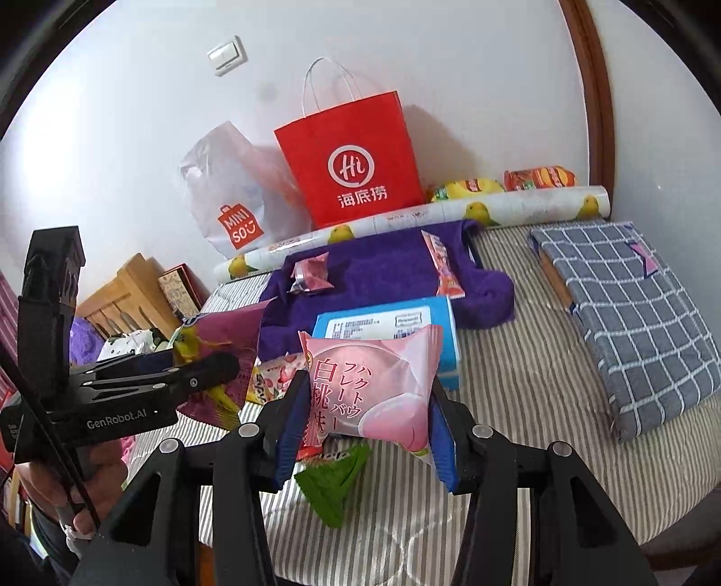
viewer distance to the blue box at <388, 325>: 28 cm
more distant: the point at <182, 293> or the point at <239, 333>: the point at <182, 293>
range to the soft pink peach-cake pouch at <374, 383>: 11 cm
extra depth of the point at <421, 262> over the point at <476, 461>: 38 cm
the point at <460, 461> distance to camera: 6 cm
depth of the point at <294, 84>: 44 cm
